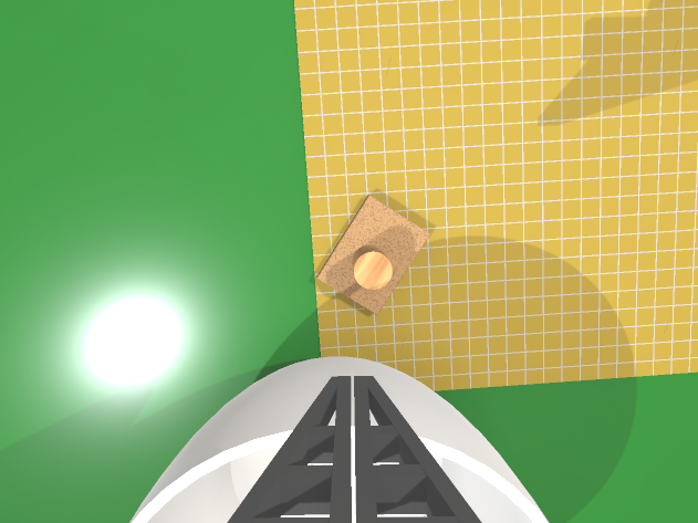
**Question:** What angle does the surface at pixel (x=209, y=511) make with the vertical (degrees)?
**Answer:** Roughly 15 deg.

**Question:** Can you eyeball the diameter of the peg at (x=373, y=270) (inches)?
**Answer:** Roughly 0.8 in.

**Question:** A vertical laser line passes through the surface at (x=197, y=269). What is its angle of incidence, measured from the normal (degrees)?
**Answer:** Roughly 0 deg.

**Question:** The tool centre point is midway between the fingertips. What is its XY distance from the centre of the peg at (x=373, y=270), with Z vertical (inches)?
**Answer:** Roughly 0.7 in.

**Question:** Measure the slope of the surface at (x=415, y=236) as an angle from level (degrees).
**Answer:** Roughly 0 deg.

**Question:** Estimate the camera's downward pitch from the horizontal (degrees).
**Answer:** Roughly 81 deg.

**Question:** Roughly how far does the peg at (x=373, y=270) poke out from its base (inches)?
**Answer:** Roughly 1.3 in.

